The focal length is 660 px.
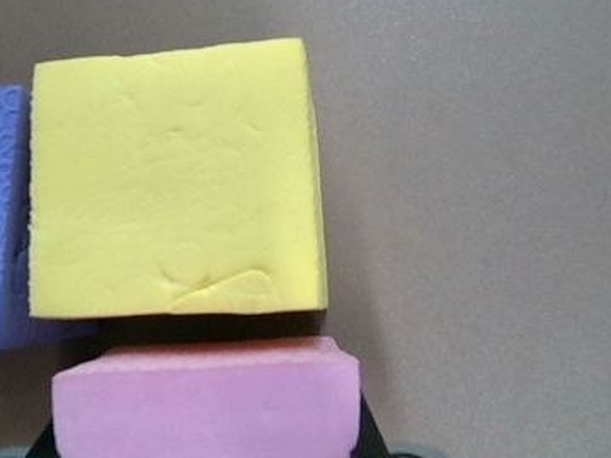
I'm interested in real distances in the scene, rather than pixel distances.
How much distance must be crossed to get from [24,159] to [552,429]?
0.156 m

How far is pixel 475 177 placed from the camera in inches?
7.87

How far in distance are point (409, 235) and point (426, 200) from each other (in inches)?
0.47

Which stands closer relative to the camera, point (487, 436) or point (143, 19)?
point (487, 436)

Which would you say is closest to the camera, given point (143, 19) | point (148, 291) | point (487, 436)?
point (148, 291)

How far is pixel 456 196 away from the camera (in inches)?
7.85

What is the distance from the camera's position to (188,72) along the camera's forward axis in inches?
5.75

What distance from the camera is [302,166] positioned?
14.2 cm

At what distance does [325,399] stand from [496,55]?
12.9cm

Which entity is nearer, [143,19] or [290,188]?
[290,188]

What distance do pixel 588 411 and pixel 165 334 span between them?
0.121 metres

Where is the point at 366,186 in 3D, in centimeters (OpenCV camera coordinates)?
(1.8, -1.3, 20.1)

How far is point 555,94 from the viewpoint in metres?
0.202

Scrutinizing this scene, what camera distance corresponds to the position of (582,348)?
19.2cm

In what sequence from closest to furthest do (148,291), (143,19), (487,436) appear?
1. (148,291)
2. (487,436)
3. (143,19)

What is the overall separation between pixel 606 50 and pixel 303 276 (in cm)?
13.0

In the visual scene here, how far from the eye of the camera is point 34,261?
0.142m

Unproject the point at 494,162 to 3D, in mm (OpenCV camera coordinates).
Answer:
(56, -20, 200)

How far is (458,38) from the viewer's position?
0.206 meters

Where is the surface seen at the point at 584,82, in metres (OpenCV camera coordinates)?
(0.085, -0.045, 0.202)

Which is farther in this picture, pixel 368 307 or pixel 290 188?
pixel 368 307

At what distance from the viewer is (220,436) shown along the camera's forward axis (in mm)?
123

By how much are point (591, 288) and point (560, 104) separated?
0.055m
